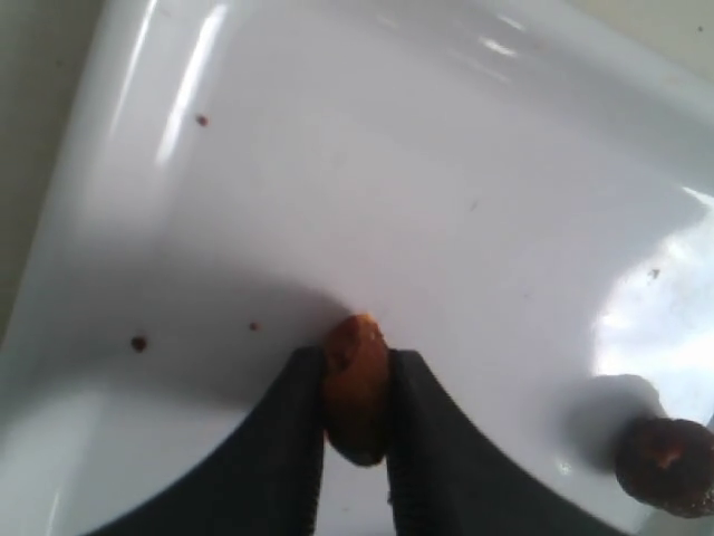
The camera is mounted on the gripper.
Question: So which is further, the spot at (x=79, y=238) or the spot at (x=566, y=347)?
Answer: spot at (x=566, y=347)

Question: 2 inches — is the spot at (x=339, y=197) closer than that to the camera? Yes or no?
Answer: no

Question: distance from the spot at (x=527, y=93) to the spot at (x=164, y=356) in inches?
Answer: 3.6

